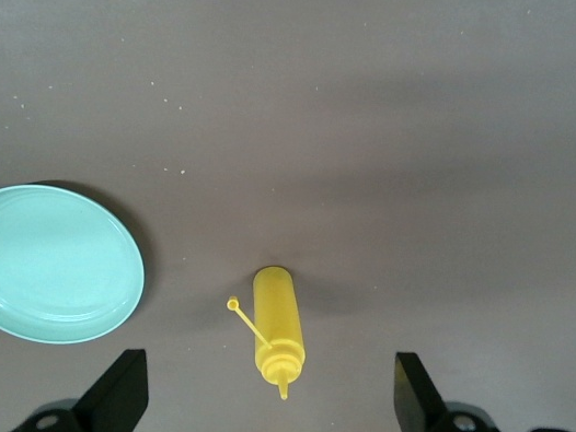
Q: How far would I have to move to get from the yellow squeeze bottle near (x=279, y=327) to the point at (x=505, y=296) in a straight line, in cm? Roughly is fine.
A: Approximately 34cm.
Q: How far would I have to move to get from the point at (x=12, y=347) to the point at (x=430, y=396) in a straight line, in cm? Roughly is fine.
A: Approximately 58cm.
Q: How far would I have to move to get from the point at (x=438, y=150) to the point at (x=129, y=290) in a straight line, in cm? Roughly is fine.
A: Approximately 39cm.
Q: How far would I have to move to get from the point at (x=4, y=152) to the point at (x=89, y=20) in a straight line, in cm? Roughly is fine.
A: Approximately 16cm.
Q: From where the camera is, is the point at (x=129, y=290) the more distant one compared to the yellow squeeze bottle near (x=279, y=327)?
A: Yep.
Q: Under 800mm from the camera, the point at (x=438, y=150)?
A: Yep.
